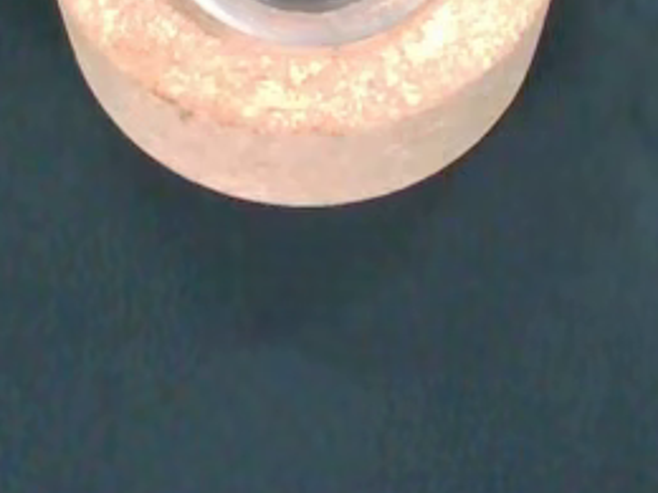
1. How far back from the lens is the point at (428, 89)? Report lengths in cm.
About 21.7 centimeters.
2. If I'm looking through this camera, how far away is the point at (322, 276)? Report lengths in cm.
About 23.6 centimeters.
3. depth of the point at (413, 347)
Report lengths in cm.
About 23.3 centimeters.
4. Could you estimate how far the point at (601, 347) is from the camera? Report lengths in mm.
About 234 millimeters.
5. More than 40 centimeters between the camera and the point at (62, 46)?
No.
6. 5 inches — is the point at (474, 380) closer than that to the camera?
No.
